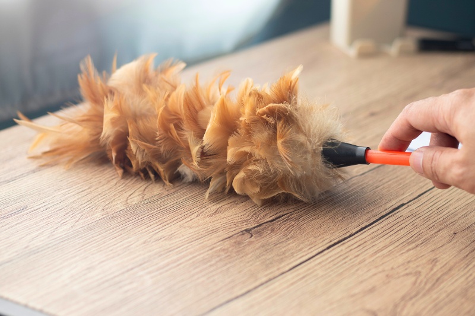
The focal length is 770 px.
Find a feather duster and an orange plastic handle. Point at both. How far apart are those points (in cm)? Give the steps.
Feather duster: pixel (196, 131), depth ≈ 77.0 cm
Orange plastic handle: pixel (388, 157), depth ≈ 71.8 cm
Gap in the image plane ≈ 18.2 cm
Depth gap = 77.0 - 71.8 = 5.2 cm
Straight-line distance = sqrt(gap in the image plane^2 + depth gap^2) = sqrt(18.2^2 + 5.2^2) = 18.9 cm
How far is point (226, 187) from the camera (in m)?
0.773
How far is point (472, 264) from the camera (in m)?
0.660
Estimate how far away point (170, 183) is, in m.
0.802
